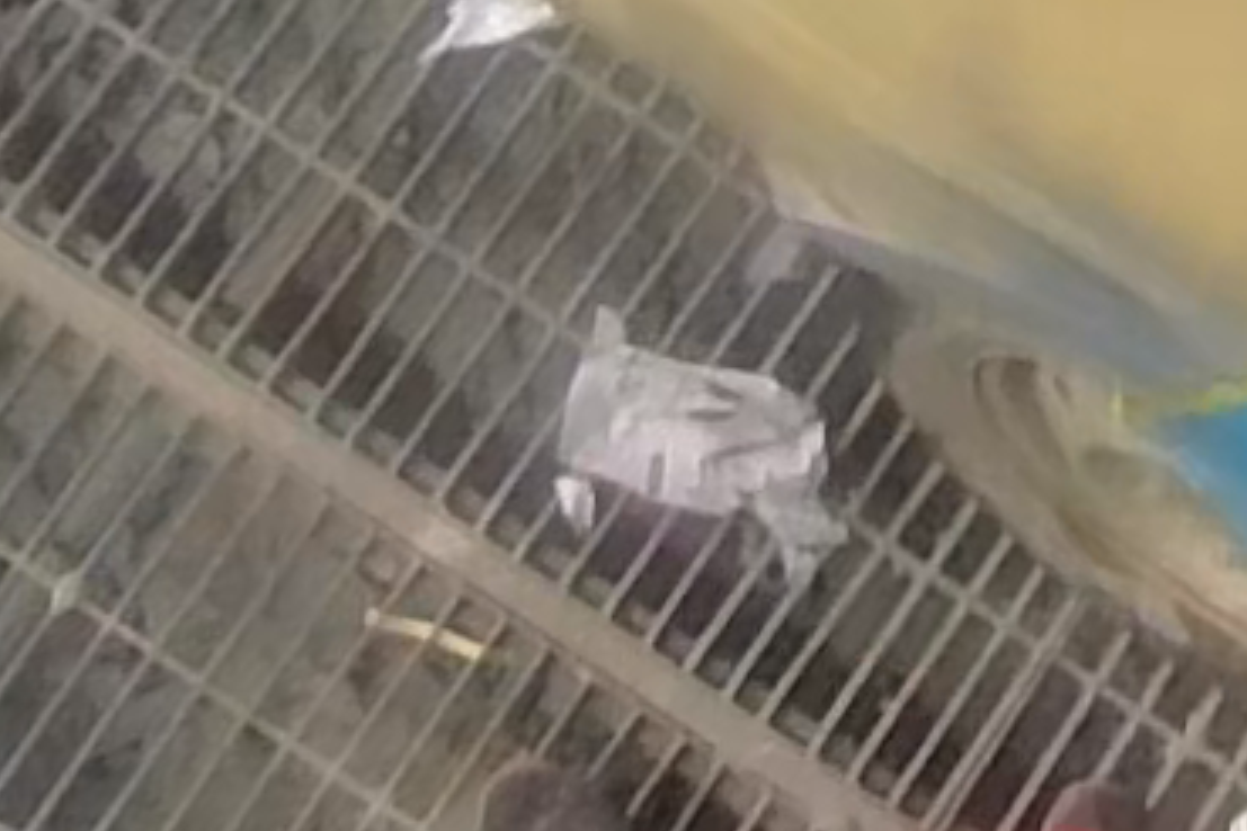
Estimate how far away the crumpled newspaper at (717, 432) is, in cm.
153.7
